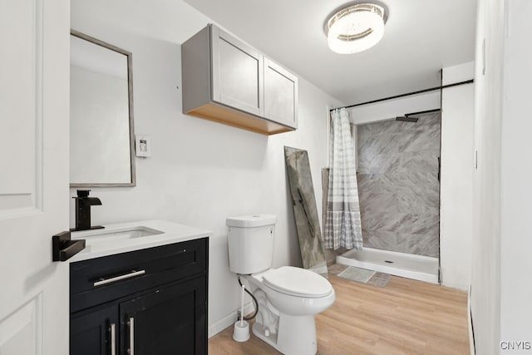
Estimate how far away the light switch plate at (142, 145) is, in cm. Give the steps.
Edges: (142, 135), (142, 157)
Real size: about 13.4 cm
Apparent size = 157 - 135 = 22 px
Focal length: about 240 px
Distance = focal length * real size / apparent size = 240 * 13.4 / 22 = 146.2 cm
